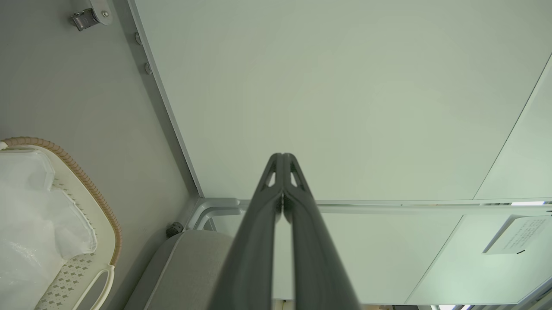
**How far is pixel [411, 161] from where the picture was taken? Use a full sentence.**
Measured from the camera, pixel [411, 161] is 0.74 m away.

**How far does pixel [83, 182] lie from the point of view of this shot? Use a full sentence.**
Along the camera's viewing axis, pixel [83, 182] is 0.35 m out.

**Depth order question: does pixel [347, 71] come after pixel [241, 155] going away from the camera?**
No.

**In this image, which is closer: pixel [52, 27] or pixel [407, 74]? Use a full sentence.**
Comparing pixel [52, 27] with pixel [407, 74], the nearer to the camera is pixel [52, 27].

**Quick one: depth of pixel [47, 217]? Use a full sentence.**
The photo places pixel [47, 217] at a depth of 0.36 m.

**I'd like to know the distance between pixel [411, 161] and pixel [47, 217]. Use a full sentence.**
As the crow flies, pixel [411, 161] to pixel [47, 217] is 0.98 m.

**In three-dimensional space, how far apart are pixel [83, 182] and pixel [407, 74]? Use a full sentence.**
In the real scene, pixel [83, 182] and pixel [407, 74] are separated by 0.77 m, point to point.

